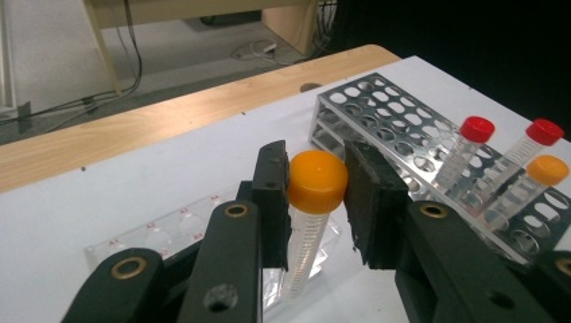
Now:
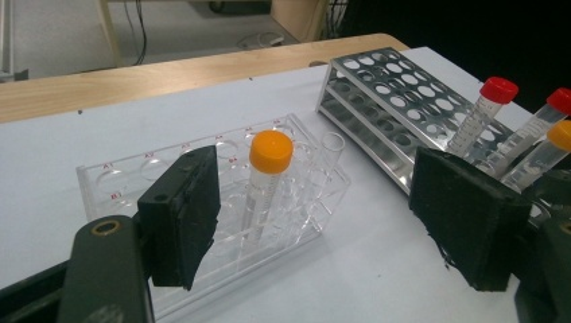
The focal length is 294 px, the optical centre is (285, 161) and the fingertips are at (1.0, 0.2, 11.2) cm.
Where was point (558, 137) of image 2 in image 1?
[534, 172]
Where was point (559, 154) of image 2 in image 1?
[539, 186]
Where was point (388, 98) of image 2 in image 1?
[375, 132]
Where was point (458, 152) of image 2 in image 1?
[445, 184]
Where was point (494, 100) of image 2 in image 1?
[473, 140]
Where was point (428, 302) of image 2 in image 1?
out of view
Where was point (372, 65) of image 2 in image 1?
[358, 96]
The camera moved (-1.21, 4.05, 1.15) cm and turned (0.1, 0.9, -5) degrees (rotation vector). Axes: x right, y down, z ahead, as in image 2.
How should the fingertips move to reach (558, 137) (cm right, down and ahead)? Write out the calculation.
Same point in image 1: (534, 172)
Lens distortion: small
With the camera's turn undone = (534, 172) rotated by (-0.1, -0.9, 5) degrees = (524, 194)
Shift in y = 194 − 137 = 57 px
Pixels from centre = 194 − 161 = 33 px
Depth = (focal length × move down − pixels from centre × move ahead) / shift = (294 × 4.05 − 33 × 1.15) / 57 = (1190.7 − 37.95) / 57 = 1152.75 / 57 = 20.2 cm
Right of the camera ≈ 19.0 cm
Down from the camera ≈ -1.7 cm
Offset = (right, down, depth) − fingertips = (19.0, -1.7, 20.2) − (1.0, 0.2, 11.2) = (18.0, -1.9, 9.0) cm
Between the fingers? no
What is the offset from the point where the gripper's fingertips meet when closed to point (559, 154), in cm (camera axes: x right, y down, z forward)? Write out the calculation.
Same point in image 1: (539, 186)
Lens distortion: small
With the camera's turn undone = (539, 186) rotated by (-0.1, -0.9, 5) degrees = (528, 208)
Shift in y = 208 − 154 = 54 px
Pixels from centre = 208 − 161 = 47 px
Depth = (focal length × move down − pixels from centre × move ahead) / shift = (294 × 4.05 − 47 × 1.15) / 54 = (1190.7 − 54.05) / 54 = 1136.65 / 54 = 21.0 cm
Right of the camera ≈ 19.8 cm
Down from the camera ≈ -0.6 cm
Offset = (right, down, depth) − fingertips = (19.8, -0.6, 21.0) − (1.0, 0.2, 11.2) = (18.8, -0.8, 9.8) cm
Between the fingers? no
